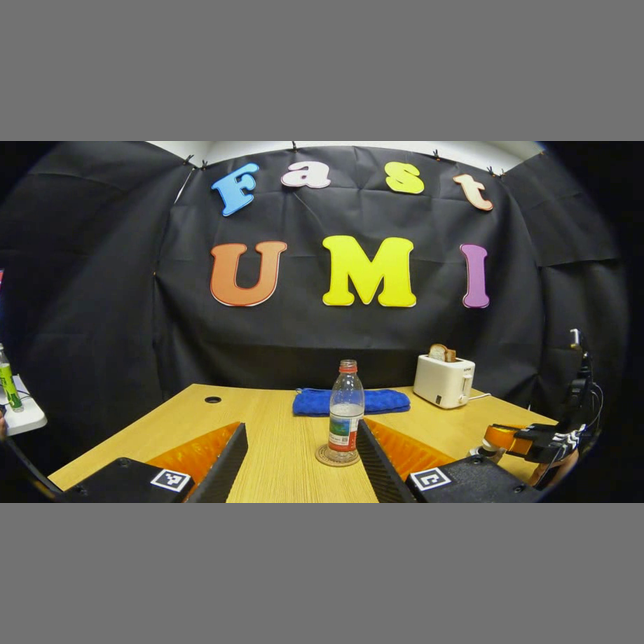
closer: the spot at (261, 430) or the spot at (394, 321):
the spot at (261, 430)
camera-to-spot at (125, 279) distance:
55.4cm
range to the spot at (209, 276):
75.4cm
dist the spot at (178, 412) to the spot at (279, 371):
38.4cm
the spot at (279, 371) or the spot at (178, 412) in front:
the spot at (178, 412)
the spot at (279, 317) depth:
75.3cm
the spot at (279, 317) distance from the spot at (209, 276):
33.4cm
